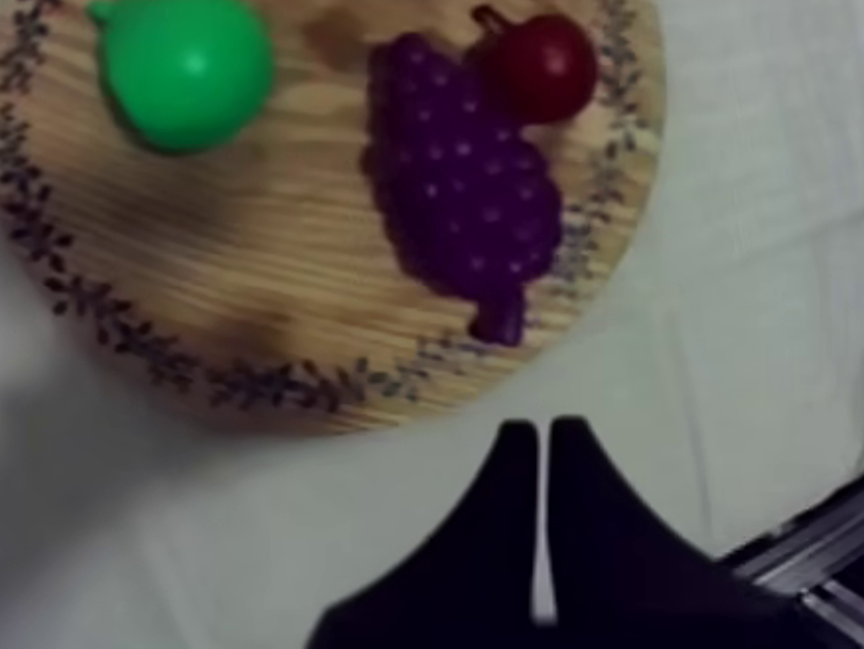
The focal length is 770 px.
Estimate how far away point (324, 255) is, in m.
0.336
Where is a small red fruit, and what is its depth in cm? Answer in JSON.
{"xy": [535, 52], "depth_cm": 31.1}
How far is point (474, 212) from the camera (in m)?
0.302
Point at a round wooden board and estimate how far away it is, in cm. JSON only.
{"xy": [214, 259], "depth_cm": 32.0}
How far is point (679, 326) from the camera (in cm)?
39.5
